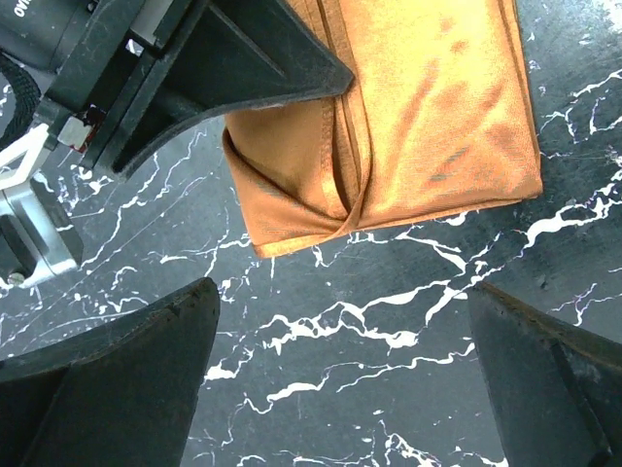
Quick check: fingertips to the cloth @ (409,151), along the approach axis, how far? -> Approximately 9.1 centimeters.
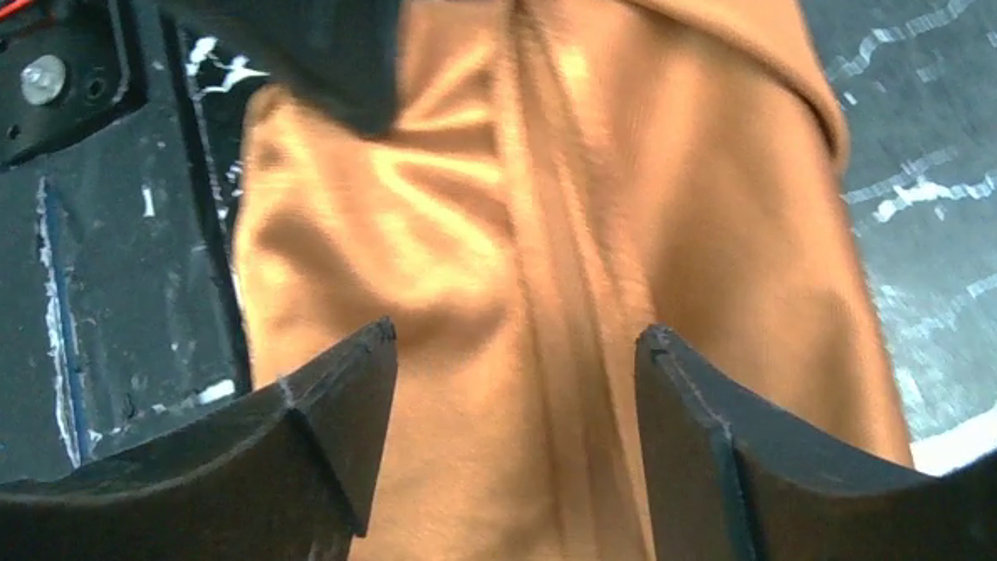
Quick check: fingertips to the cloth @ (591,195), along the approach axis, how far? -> Approximately 5.0 centimeters.
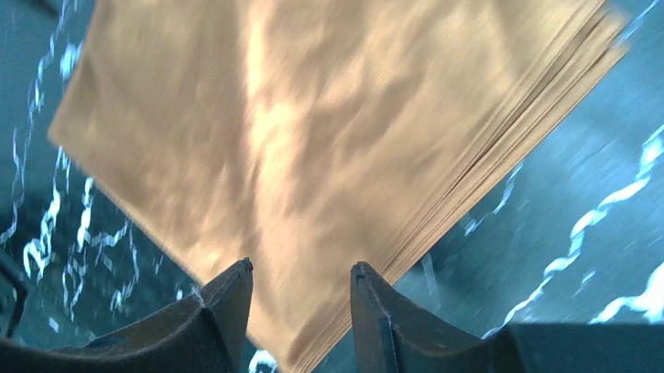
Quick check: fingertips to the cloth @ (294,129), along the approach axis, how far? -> Approximately 9.5 centimeters.
